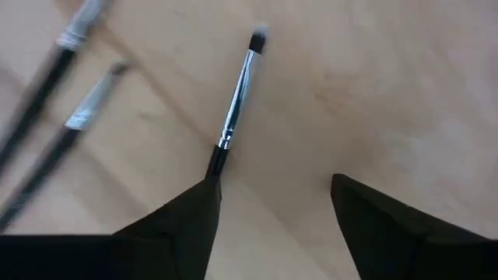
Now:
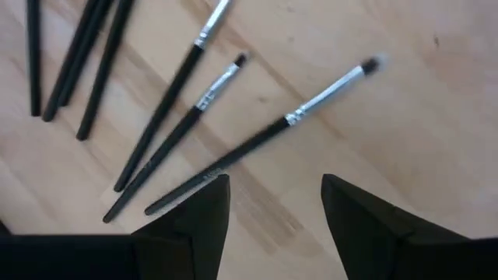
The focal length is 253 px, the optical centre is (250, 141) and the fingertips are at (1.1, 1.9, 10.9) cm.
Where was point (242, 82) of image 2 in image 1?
[124, 97]
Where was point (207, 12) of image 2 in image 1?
[77, 4]
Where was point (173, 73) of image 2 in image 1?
[32, 74]
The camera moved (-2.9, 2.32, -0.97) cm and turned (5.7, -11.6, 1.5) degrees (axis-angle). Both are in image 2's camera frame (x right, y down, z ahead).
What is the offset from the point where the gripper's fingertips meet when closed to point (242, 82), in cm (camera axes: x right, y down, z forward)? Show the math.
Match in image 1: (124, 97)
Lens distortion: small
Without the rotation = (124, 97) rotated by (-5.7, 11.6, -1.5) degrees = (183, 127)
Shift in x = 183 - 242 = -59 px
Pixels from centre = 183 - 250 = -67 px
Depth = (focal length * move right - pixels from centre * move ahead) / shift = (253 * (-2.9) - (-67) * (-0.97)) / (-59) = (-733.7 - 64.99) / (-59) = -798.69 / (-59) = 13.5 cm
Right of the camera = (x - centre x) * depth / focal length = (242 - 250) * 13.5 / 253 = -0.4 cm
Down from the camera = (y - centre y) * depth / focal length = (82 - 141) * 13.5 / 253 = -3.1 cm
From the fingertips = (right, down, depth) - fingertips = (-0.4, -3.1, 13.5) - (1.1, 1.9, 10.9) = (-1.5, -5.0, 2.6) cm
Between the fingers? no
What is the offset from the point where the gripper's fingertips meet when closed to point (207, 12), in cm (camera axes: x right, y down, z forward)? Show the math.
Match in image 1: (77, 4)
Lens distortion: small
Without the rotation = (77, 4) rotated by (-5.7, 11.6, -1.5) degrees = (147, 50)
Shift in x = 147 - 207 = -60 px
Pixels from centre = 147 - 250 = -103 px
Depth = (focal length * move right - pixels from centre * move ahead) / shift = (253 * (-2.9) - (-103) * (-0.97)) / (-60) = (-733.7 - 99.91) / (-60) = -833.61 / (-60) = 13.9 cm
Right of the camera = (x - centre x) * depth / focal length = (207 - 250) * 13.9 / 253 = -2.4 cm
Down from the camera = (y - centre y) * depth / focal length = (12 - 141) * 13.9 / 253 = -7.1 cm
From the fingertips = (right, down, depth) - fingertips = (-2.4, -7.1, 13.9) - (1.1, 1.9, 10.9) = (-3.5, -9.0, 3.0) cm
Between the fingers? no
